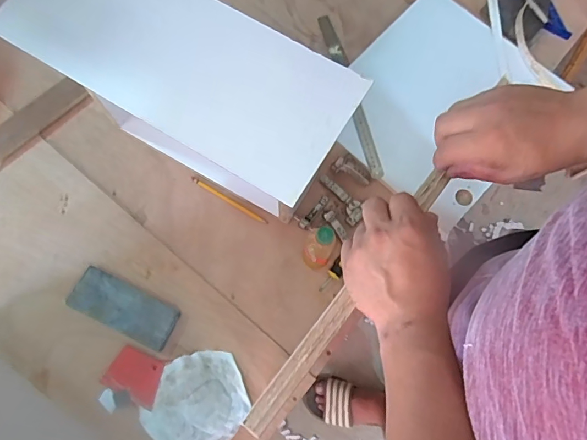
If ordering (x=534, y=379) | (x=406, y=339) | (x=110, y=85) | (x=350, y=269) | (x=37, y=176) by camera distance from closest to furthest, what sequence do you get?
(x=534, y=379)
(x=406, y=339)
(x=350, y=269)
(x=110, y=85)
(x=37, y=176)

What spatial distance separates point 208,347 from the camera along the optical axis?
31.57 inches

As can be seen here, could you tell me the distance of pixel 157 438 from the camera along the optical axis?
2.438ft

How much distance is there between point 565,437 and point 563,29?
1.055 metres

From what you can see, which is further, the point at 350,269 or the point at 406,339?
the point at 350,269

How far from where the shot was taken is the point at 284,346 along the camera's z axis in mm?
813

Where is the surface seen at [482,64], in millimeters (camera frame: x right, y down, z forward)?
(399, -329, 918)

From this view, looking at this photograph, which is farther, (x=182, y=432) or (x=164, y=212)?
(x=164, y=212)

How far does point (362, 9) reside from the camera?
39.54 inches

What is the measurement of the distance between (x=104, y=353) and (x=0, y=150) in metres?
0.469

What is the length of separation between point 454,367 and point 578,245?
0.143 m

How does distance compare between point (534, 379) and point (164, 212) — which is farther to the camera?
point (164, 212)

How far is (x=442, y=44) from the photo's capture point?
91.8 cm

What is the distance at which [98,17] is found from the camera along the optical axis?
529 millimetres

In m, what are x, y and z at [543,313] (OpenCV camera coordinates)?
(0.133, 0.050, 0.231)

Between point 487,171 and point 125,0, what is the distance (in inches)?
18.68

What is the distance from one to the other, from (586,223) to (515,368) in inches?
3.44

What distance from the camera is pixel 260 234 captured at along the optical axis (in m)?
0.853

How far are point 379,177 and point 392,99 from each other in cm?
15.9

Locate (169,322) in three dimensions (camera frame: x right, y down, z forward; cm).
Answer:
(-22.8, 18.8, 79.9)

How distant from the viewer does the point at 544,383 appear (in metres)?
0.219

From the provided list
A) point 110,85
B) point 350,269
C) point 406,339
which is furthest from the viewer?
point 110,85

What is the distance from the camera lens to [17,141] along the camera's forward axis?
89.8cm
